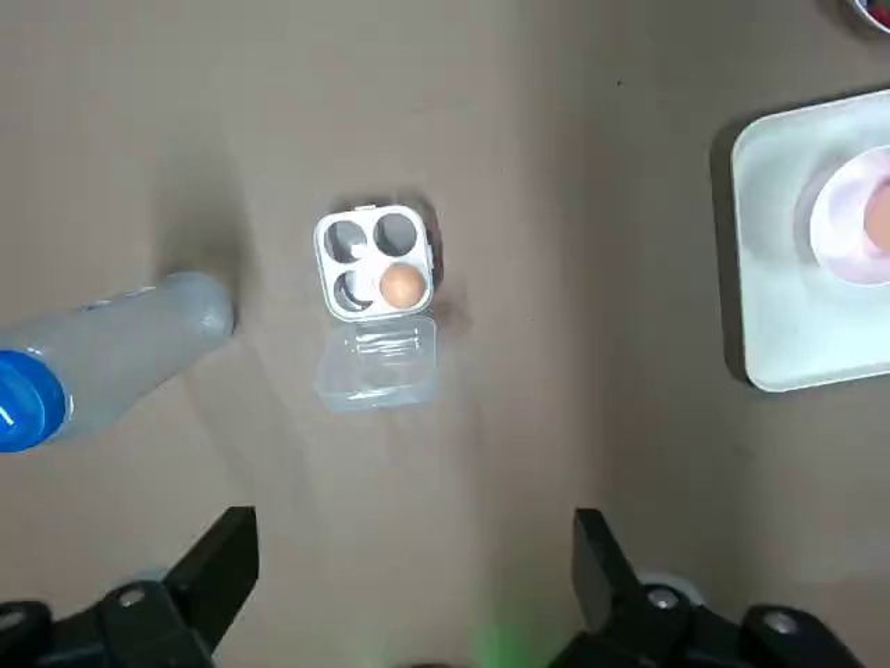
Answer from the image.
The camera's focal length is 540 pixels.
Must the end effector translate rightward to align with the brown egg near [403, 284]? No.
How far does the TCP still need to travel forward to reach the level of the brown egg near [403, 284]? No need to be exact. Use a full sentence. The approach depth from the fingertips to the brown egg near [403, 284] is about 13 in.
